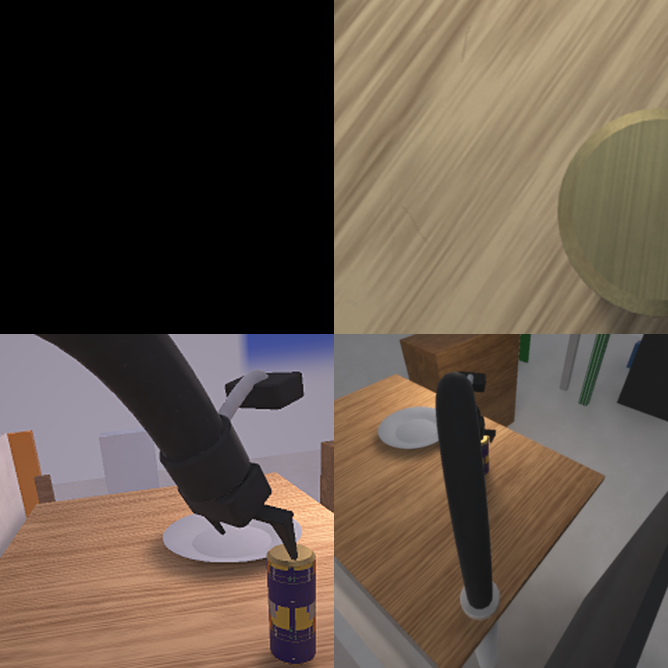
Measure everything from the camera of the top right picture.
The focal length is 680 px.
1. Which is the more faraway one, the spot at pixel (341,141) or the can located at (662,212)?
That would be the spot at pixel (341,141).
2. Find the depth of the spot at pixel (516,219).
Somewhere near 0.304 metres.
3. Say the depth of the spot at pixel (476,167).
Looks like 0.312 metres.
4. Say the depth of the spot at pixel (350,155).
Around 0.324 metres.
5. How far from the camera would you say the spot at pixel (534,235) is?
About 0.301 metres.
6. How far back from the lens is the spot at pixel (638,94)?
The spot at pixel (638,94) sits about 0.305 metres away.
